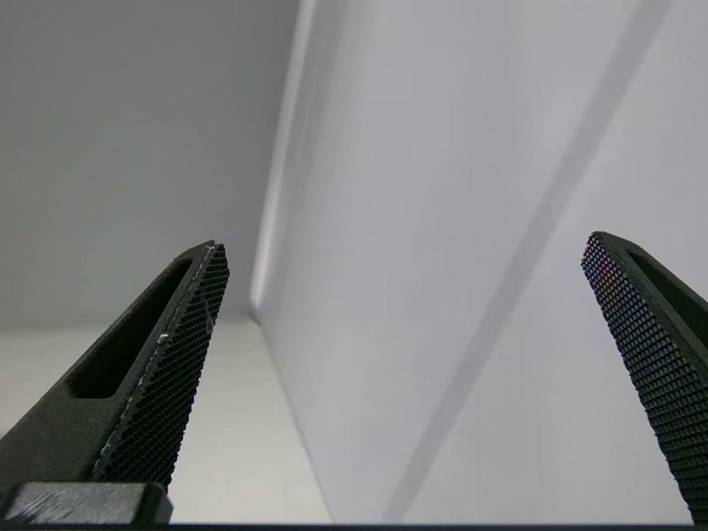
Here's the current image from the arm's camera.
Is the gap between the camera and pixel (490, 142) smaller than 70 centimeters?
yes
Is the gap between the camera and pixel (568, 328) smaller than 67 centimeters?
yes
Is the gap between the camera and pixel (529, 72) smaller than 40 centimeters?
yes
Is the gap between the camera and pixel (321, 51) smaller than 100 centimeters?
yes
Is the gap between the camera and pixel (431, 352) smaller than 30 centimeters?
no
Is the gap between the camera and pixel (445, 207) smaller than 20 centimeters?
no
